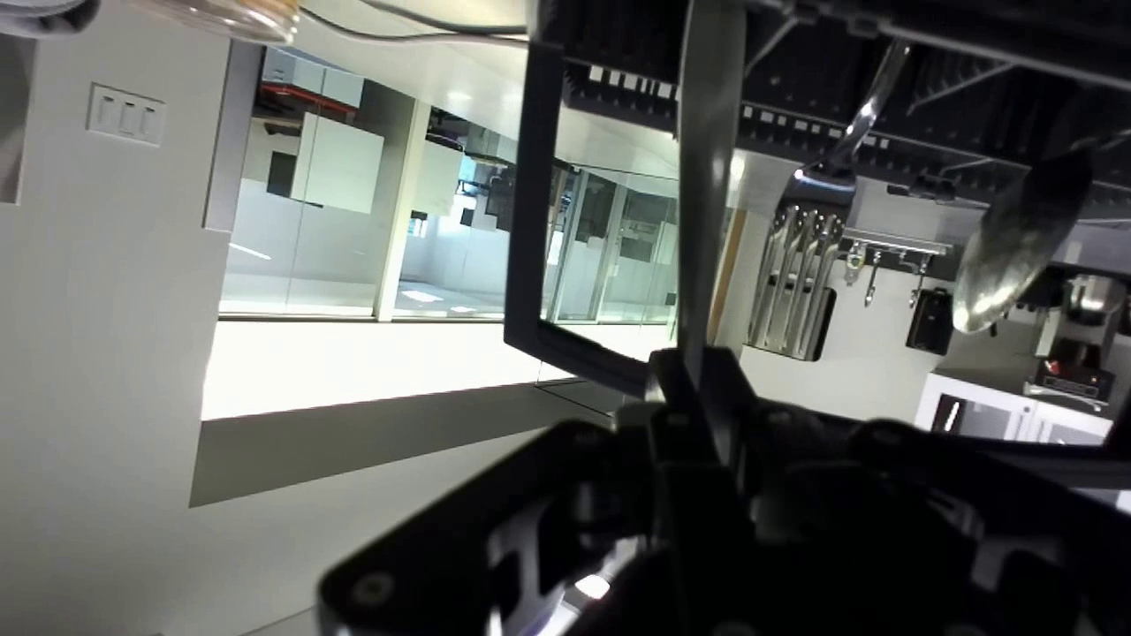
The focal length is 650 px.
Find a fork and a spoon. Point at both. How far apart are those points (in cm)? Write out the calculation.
Fork: at (825, 186), depth ≈ 21.5 cm
Spoon: at (1015, 242), depth ≈ 18.7 cm
Offset across the image ≈ 4.9 cm
Depth offset = 21.5 - 18.7 = 2.8 cm
Straight-line distance = √(offset across the image² + depth offset²) = √(4.9² + 2.8²) = 5.6 cm
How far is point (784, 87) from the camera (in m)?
0.197
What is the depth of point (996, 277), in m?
0.191
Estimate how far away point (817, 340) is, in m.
3.214
